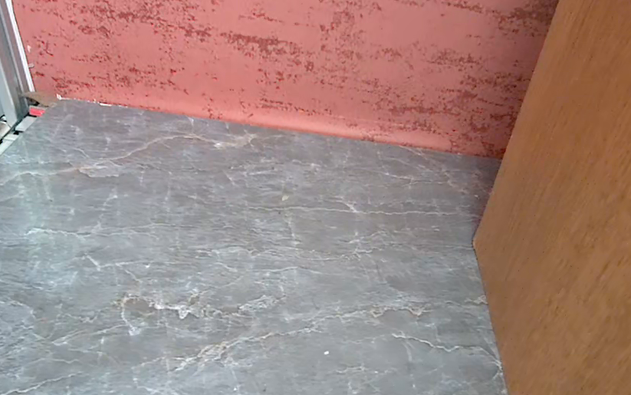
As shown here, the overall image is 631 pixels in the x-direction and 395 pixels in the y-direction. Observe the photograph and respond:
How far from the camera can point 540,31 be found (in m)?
0.413

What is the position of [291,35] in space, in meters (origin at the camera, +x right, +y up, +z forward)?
(-0.019, 0.113, 0.433)

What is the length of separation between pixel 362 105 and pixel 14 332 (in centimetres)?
31.1

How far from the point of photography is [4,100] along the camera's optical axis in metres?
0.446

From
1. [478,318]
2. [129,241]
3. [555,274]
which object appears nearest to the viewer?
[555,274]

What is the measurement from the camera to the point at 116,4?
43.1 centimetres

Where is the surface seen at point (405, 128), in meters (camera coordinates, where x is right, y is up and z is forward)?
(0.078, 0.052, 0.465)

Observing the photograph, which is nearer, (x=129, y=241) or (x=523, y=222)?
(x=523, y=222)

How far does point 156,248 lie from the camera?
1.003ft

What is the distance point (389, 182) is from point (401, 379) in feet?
0.563

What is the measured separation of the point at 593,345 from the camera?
0.590 ft

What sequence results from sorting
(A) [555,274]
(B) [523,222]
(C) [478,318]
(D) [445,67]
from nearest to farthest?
(A) [555,274] < (B) [523,222] < (C) [478,318] < (D) [445,67]

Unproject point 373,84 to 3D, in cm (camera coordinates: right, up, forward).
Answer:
(4.8, 8.2, 44.8)

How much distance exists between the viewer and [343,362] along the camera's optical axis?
0.249m

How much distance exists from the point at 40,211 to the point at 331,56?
0.795ft

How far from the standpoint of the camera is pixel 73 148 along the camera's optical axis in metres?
0.382

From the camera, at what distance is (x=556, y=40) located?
262 millimetres

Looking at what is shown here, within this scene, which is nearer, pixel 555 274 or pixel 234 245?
pixel 555 274

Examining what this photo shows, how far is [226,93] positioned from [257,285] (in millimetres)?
220

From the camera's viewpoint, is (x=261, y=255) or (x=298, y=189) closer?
(x=261, y=255)

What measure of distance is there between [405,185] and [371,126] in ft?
0.308

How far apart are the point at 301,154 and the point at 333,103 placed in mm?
71

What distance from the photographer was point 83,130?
0.404 meters
